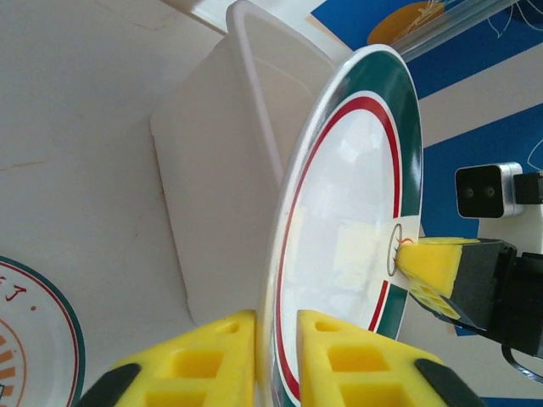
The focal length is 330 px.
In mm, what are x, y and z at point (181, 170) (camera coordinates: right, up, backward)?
(-97, 35, -359)

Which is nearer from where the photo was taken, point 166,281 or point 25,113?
point 25,113

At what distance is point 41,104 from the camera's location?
12.37 inches

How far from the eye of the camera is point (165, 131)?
14.95 inches

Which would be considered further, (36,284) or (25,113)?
(25,113)

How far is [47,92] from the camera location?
322mm

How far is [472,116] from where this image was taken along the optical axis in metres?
0.70

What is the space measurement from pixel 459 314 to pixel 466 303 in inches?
0.41

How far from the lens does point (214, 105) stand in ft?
1.05

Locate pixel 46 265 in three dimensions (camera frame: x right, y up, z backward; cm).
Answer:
(-19.0, -5.3, -27.8)

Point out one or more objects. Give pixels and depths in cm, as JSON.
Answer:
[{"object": "green-rimmed plate", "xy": [339, 213], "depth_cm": 16.0}]

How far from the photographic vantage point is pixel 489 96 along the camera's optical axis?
683 millimetres

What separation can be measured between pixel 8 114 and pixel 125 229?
143mm

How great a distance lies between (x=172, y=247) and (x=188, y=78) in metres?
0.19

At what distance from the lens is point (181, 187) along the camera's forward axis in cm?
36.0

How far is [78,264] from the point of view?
297mm

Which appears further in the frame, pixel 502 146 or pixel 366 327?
pixel 502 146

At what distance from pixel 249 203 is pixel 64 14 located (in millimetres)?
302
